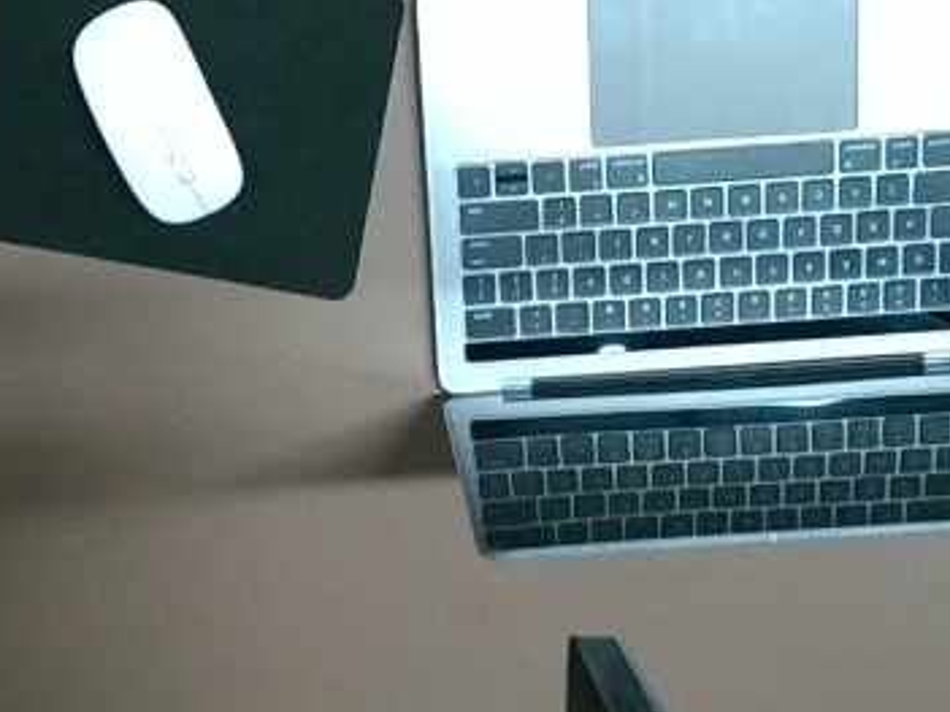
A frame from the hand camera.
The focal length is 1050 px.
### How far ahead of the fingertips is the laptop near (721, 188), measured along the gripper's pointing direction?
approximately 37.3 cm

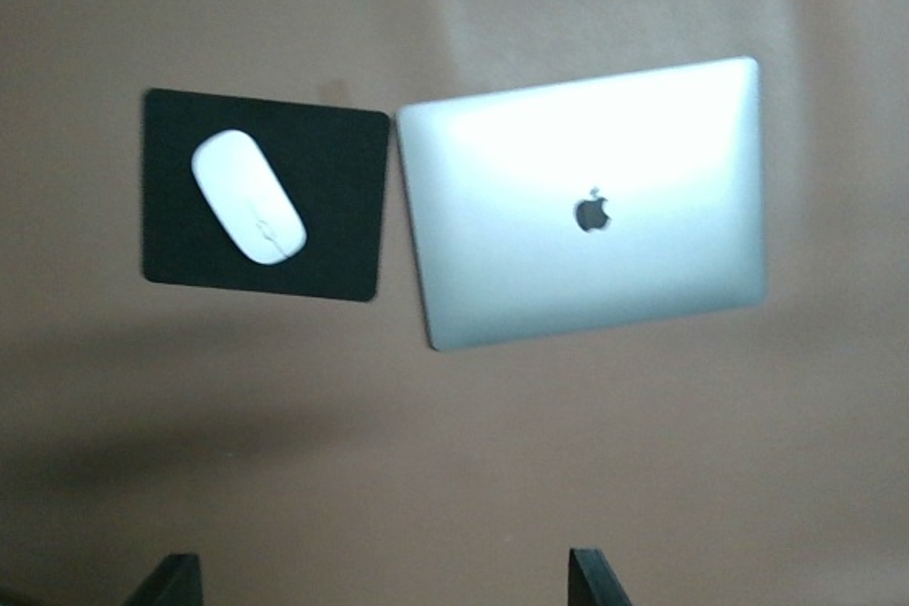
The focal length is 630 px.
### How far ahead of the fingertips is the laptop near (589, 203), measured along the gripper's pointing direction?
approximately 38.3 cm

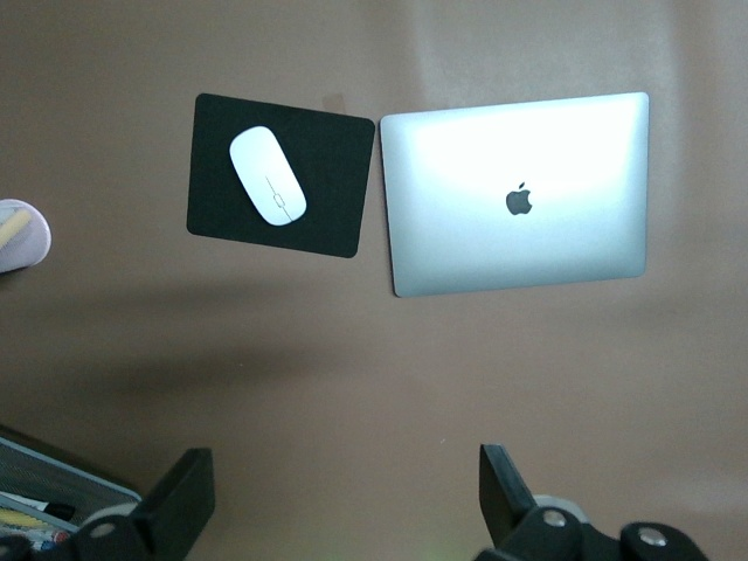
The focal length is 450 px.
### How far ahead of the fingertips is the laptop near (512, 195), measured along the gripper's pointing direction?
approximately 37.2 cm

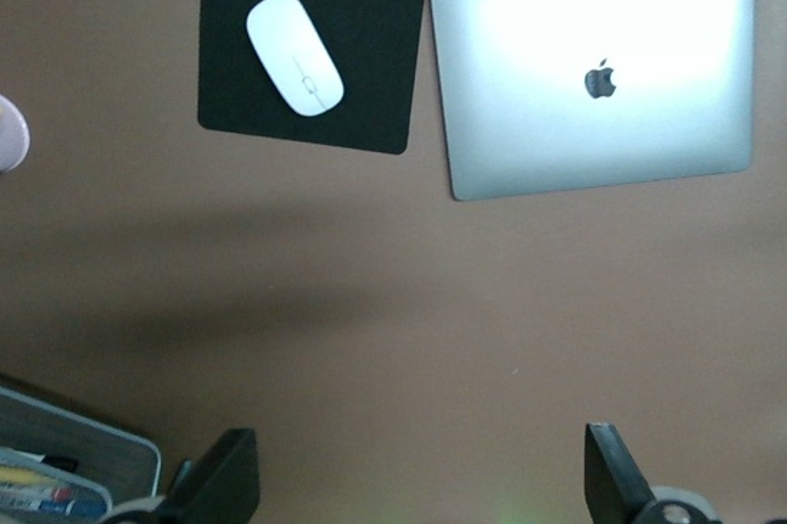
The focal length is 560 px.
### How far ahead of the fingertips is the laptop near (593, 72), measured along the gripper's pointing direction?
approximately 38.6 cm

